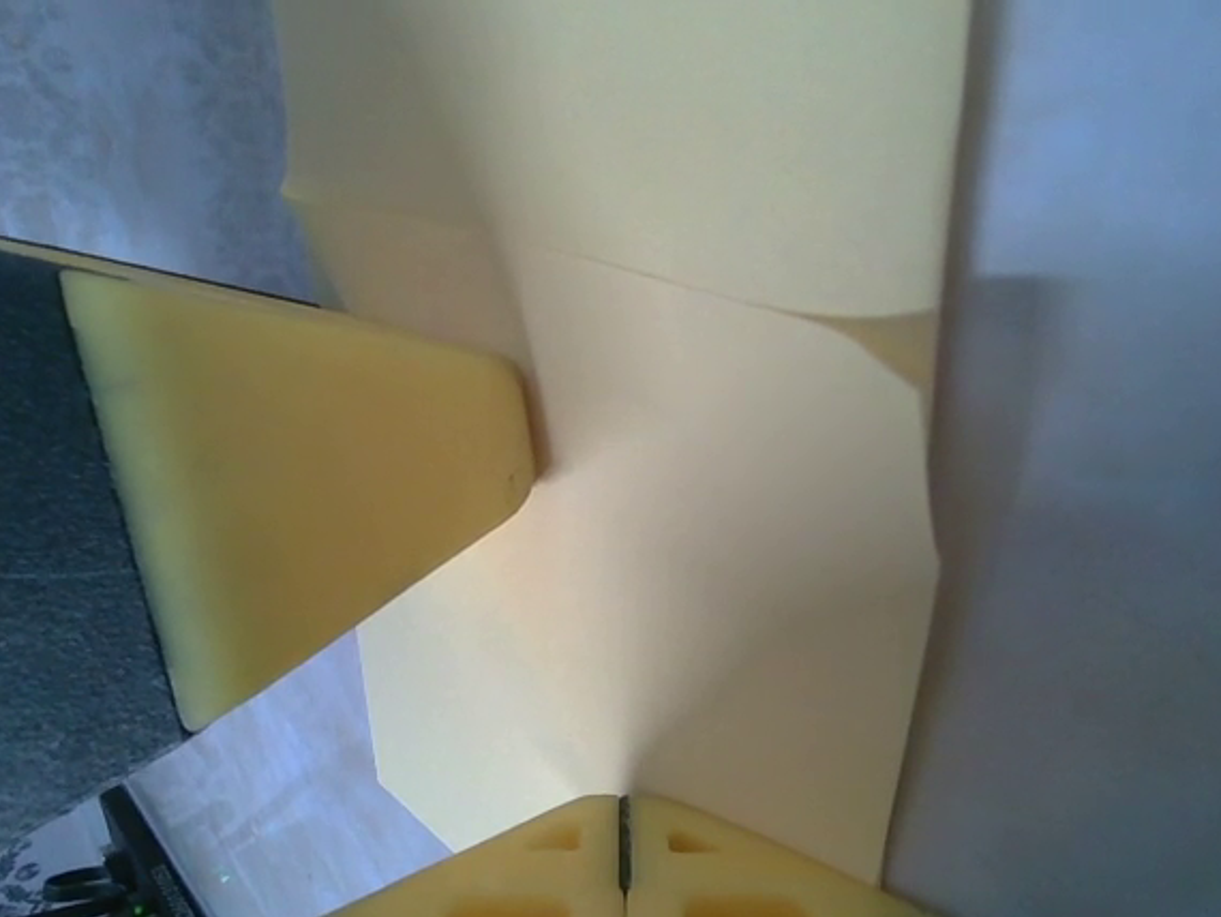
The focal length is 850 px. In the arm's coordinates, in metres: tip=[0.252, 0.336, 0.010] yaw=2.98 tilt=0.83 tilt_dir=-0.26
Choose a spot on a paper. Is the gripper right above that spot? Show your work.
Paper: at (617, 193)
Where the gripper would land: (643, 834)
Error right in the image ≈ -0.002 m
Error up in the image ≈ 0.067 m
Image right, in the arm's axes = (cos(yaw), sin(yaw)) = (cos(2.98), sin(2.98)) = (-0.987, 0.161)
Image up, in the arm's axes = (-sin(yaw), cos(yaw)) = (-0.161, -0.987)
Move = error right * image right + error up * image up = -0.002 * (-0.987, 0.161) + 0.067 * (-0.161, -0.987) = (-0.009, -0.066) m
Goal = tip + move = (0.252, 0.336) + (-0.009, -0.066) = (0.243, 0.270) m
Length of the move = sqrt((-0.009)^2 + (-0.066)^2) = 0.067 m
Lined up (within 0.02 m)? 0.067 >= 0.02, so no
